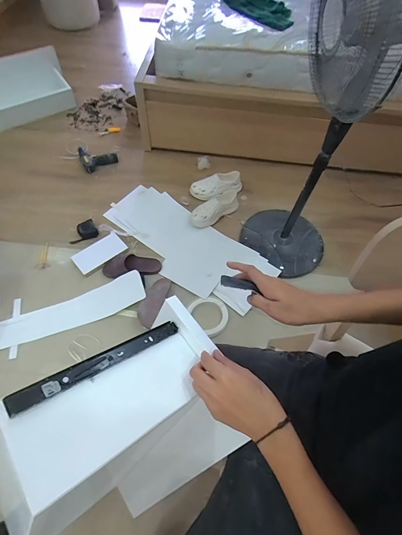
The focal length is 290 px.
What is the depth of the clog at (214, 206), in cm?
141.4
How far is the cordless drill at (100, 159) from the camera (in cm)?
160.6
